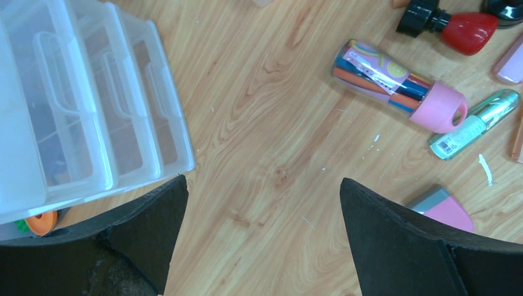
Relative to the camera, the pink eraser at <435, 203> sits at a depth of twenty-six centimetres.
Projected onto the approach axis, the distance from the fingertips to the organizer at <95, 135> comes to ten centimetres.
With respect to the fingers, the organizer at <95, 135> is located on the left.
